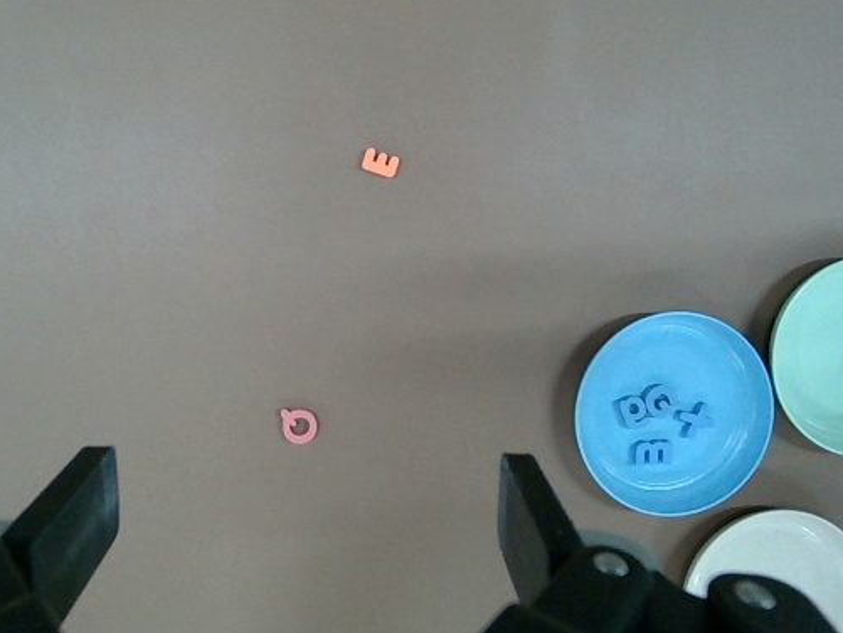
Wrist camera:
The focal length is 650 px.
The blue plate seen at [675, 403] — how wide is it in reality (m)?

Approx. 0.194 m.

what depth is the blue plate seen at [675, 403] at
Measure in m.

Approx. 0.636 m.

